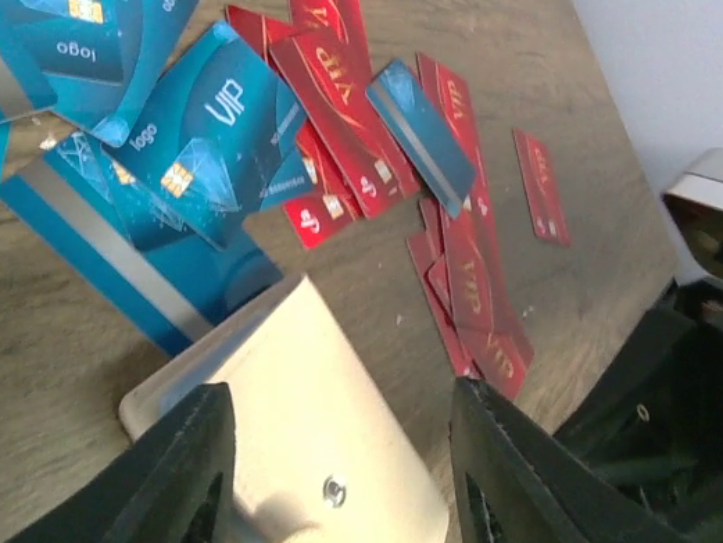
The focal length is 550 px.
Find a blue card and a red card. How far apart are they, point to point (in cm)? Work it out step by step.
Blue card: at (412, 120), depth ≈ 30.1 cm
Red card: at (546, 207), depth ≈ 39.9 cm
Offset in the image plane ≈ 12.1 cm
Depth offset = 39.9 - 30.1 = 9.8 cm
Total distance = √(offset in the image plane² + depth offset²) = √(12.1² + 9.8²) = 15.6 cm
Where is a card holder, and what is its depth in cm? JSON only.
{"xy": [329, 468], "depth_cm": 16.4}
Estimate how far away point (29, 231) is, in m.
0.15
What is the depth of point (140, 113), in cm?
18.3
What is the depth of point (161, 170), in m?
0.18
